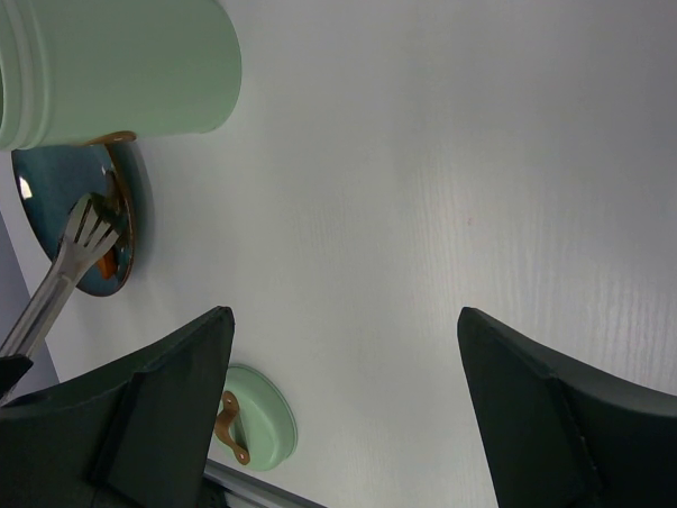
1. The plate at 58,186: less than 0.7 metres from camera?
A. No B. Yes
B
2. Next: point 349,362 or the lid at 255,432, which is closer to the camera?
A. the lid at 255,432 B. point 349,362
B
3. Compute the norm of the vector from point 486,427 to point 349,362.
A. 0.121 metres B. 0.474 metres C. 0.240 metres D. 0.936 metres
C
